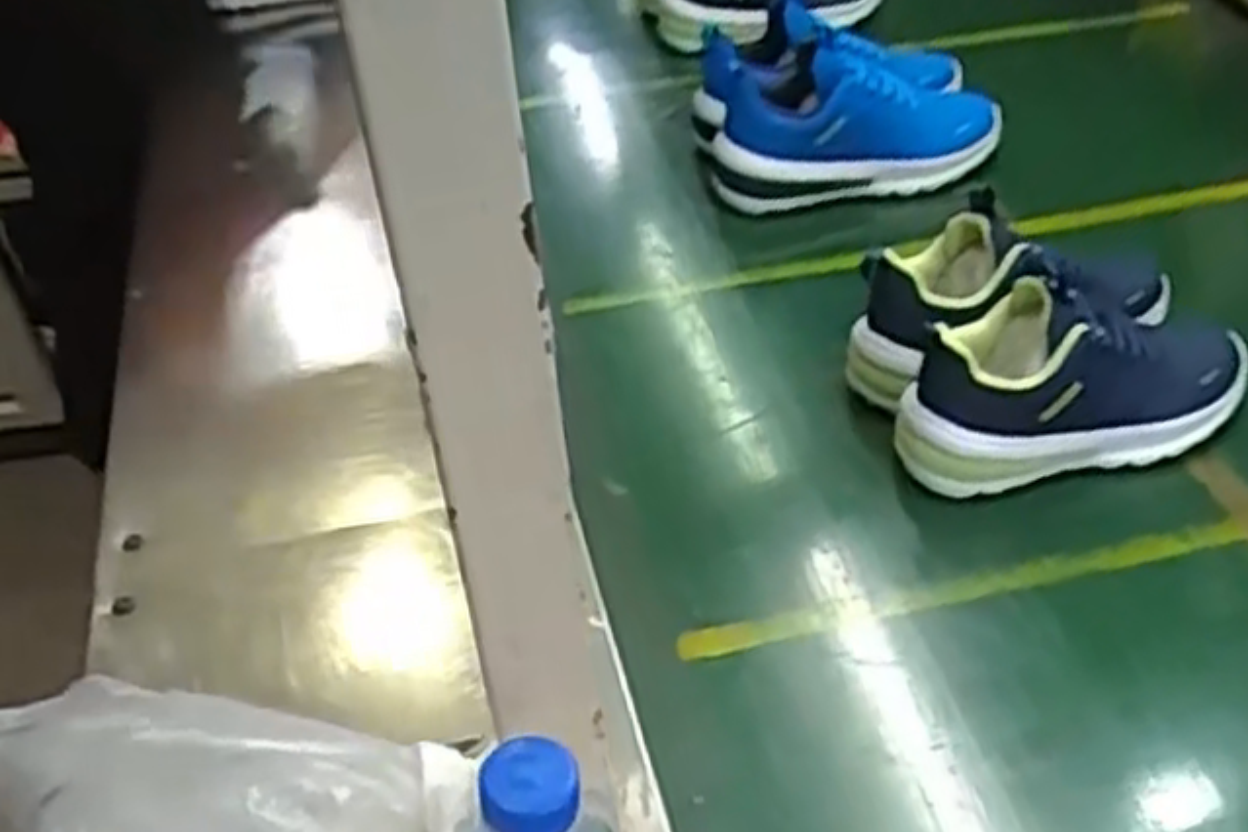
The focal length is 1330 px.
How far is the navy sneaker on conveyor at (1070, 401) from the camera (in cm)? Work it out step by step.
Edges: (894, 417), (1247, 354)
Actual size ≈ 21.2 cm
Apparent size = √((1247 - 894)² + (417 - 354)²) = 359 px
Depth = focal length × actual size / apparent size = 1330 × 21.2 / 359 = 78.5 cm
